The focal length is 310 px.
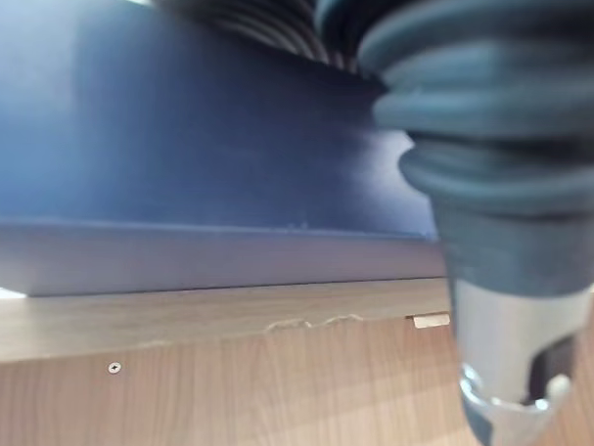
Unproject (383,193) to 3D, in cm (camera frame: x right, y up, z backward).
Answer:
(2.4, 0.8, -8.5)

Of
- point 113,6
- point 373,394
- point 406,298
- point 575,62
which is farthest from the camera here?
point 373,394

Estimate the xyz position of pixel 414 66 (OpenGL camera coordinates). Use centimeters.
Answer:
(2.2, 2.9, -5.8)

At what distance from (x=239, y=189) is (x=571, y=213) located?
6.4 cm

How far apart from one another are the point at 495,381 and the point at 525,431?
19mm

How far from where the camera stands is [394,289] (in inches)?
5.29

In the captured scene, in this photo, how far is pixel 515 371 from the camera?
70 millimetres

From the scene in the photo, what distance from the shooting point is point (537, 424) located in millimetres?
75

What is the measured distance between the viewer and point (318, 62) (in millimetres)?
90

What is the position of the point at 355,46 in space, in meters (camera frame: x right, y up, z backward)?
(0.013, 0.039, -0.069)

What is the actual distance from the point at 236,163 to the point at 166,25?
0.036m

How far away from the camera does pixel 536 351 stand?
0.216 ft

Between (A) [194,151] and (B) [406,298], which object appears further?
(B) [406,298]

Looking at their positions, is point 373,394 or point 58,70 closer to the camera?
point 58,70

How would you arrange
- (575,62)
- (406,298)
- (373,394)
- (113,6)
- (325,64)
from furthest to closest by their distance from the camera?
(373,394), (406,298), (325,64), (113,6), (575,62)

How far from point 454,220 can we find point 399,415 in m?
0.379

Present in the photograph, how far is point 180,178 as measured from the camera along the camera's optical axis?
0.063 m

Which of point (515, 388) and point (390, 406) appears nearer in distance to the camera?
point (515, 388)

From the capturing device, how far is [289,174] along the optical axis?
74 mm

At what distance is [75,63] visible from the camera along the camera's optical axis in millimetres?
62

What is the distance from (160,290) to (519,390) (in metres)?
0.113

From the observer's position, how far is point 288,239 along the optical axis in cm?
7.2

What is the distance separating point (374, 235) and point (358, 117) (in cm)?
3.6
